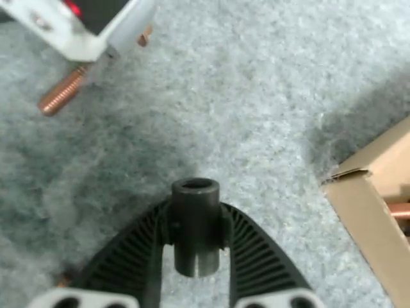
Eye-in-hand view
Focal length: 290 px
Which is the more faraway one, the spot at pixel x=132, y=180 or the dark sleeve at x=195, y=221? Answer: The spot at pixel x=132, y=180 is farther.
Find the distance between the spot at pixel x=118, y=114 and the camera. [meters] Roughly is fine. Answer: Estimated at 0.15 meters.
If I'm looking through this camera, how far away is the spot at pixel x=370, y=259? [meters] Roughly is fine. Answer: 0.17 meters.
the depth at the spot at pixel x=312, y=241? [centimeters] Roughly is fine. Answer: Maybe 16 centimeters.
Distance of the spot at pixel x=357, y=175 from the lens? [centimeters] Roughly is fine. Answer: 15 centimeters from the camera.
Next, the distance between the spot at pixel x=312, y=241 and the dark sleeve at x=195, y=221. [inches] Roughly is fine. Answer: roughly 3 inches
